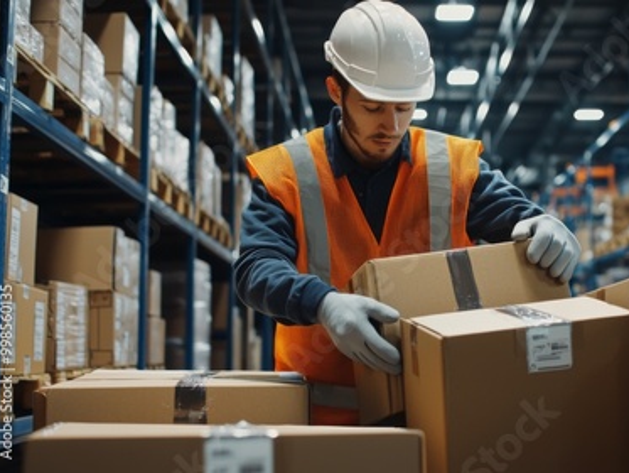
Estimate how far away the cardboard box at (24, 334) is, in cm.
325.4
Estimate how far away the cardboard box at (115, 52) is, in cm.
450.8
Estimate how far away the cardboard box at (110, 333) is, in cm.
425.8
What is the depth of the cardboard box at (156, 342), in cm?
530.9
